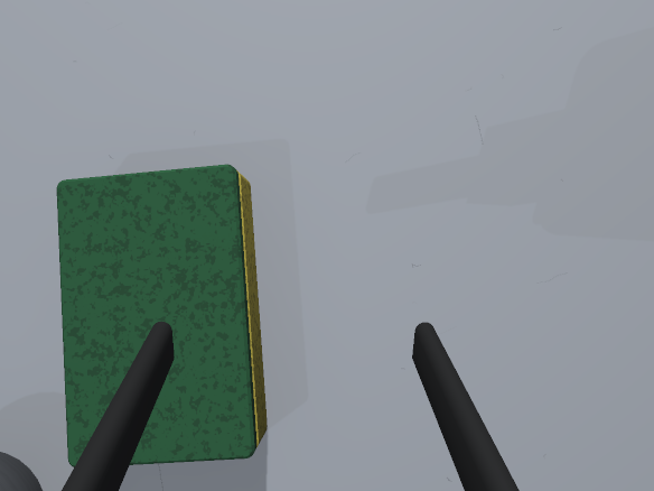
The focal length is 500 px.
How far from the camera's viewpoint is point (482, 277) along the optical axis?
19.6 cm

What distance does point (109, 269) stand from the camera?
174mm

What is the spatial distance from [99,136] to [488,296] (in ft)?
0.567

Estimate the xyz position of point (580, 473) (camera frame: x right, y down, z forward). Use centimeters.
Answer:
(9.6, 8.6, 18.9)

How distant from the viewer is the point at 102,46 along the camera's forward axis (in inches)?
8.26

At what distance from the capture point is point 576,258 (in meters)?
0.194

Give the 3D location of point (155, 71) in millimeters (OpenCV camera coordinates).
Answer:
(-72, -73, 208)

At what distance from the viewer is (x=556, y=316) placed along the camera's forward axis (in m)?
0.193

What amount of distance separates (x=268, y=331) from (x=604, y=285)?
132mm

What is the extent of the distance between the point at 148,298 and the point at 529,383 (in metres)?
0.146

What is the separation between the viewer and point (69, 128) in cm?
20.8

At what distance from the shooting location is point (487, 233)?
0.645 feet

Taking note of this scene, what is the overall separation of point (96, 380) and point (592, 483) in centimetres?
18.6

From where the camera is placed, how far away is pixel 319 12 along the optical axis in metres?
0.206

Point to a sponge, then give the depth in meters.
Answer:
(178, 279), 0.173 meters
